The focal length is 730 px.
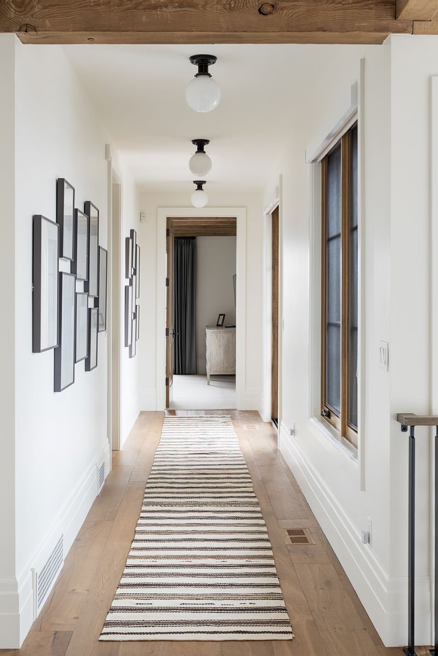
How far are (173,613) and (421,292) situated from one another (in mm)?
1577

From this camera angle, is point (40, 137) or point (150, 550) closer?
point (40, 137)

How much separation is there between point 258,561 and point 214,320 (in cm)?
841

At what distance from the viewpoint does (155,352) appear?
7967 mm

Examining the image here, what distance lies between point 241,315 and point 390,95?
5.43m

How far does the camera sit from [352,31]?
250 centimetres

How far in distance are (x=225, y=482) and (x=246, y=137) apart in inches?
95.5

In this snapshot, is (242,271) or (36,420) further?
(242,271)

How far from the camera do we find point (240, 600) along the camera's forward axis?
10.1 ft

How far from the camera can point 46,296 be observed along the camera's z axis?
2.97m

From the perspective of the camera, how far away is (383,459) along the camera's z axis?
2.73 m

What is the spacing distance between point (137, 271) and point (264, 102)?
3341 millimetres

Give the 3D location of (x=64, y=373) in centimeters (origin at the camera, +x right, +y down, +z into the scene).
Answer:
(-72, 21, 342)

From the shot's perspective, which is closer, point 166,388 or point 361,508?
point 361,508

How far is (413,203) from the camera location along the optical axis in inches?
103

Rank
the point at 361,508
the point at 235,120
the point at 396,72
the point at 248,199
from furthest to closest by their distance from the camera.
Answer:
the point at 248,199 > the point at 235,120 > the point at 361,508 > the point at 396,72

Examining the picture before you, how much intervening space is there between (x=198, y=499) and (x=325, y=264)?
1.63 m

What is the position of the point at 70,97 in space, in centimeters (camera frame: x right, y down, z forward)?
(-74, -115, 356)

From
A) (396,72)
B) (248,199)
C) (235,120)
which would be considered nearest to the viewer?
(396,72)

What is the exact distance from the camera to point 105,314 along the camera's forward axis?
16.4 ft

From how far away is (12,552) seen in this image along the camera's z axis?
8.66 ft

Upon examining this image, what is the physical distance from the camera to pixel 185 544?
3752 millimetres

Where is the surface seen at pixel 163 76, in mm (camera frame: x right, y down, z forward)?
(-290, -1315, 3721)
